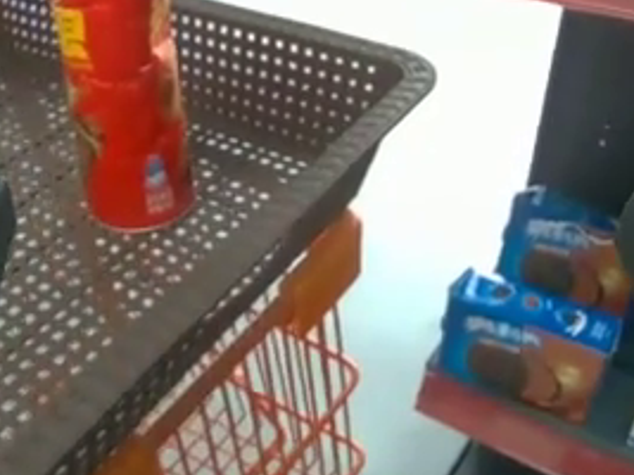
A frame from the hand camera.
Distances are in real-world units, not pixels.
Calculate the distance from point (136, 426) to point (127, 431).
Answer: My estimate is 6 millimetres.
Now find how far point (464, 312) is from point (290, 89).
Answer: I'd say 286 millimetres.
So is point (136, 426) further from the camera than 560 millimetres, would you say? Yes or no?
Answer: no
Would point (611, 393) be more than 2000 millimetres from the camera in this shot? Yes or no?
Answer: no
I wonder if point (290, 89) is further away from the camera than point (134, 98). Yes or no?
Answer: yes
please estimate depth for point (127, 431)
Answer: Its depth is about 335 millimetres.
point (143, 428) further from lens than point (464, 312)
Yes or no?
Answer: no
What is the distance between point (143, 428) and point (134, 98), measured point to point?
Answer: ~158 millimetres
